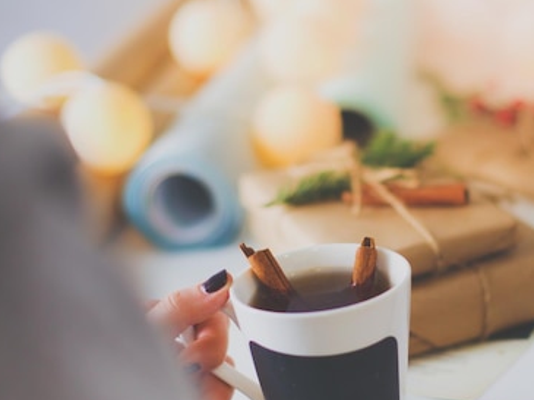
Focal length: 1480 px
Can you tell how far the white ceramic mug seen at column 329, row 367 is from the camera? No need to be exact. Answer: 0.66 m
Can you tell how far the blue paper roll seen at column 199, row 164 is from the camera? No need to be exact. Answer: 0.95 m
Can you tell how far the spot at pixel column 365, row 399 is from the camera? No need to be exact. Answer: 0.67 m
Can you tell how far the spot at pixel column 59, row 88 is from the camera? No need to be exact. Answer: 1.02 m
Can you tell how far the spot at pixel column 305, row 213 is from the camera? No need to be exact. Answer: 0.85 m
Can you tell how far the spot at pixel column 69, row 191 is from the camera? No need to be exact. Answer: 0.46 m
